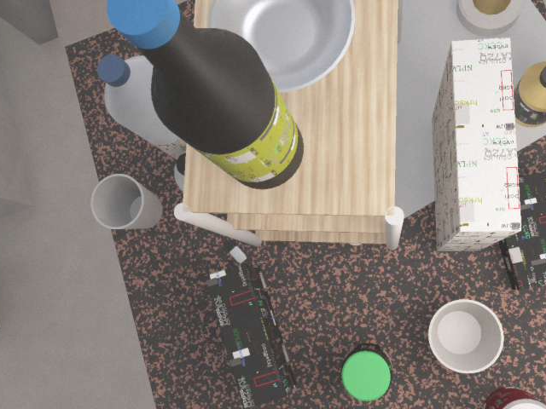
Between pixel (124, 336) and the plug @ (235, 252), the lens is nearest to the plug @ (235, 252).
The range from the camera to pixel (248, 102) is thirty-nine centimetres.
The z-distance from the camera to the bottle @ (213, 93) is thirty-six centimetres.
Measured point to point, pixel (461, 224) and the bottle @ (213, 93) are thirty-two centimetres apart.
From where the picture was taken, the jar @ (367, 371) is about seventy-six centimetres away.
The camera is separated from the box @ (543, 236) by eighty centimetres.
